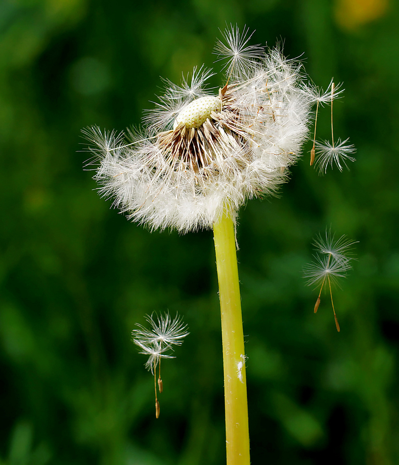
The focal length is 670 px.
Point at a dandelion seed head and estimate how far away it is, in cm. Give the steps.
Pixel: (211, 141)
Opposite edges: (113, 201), (306, 78)
Size in the image = sqrt((306 - 113)**2 + (201 - 78)**2) = 229 px
Real size ~ 4.2 cm
Depth = focal length * real size / size in the image = 670 * 4.2 / 229 = 12.3 cm
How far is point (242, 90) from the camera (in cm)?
12.3
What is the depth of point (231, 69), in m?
0.128
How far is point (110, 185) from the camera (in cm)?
12.9
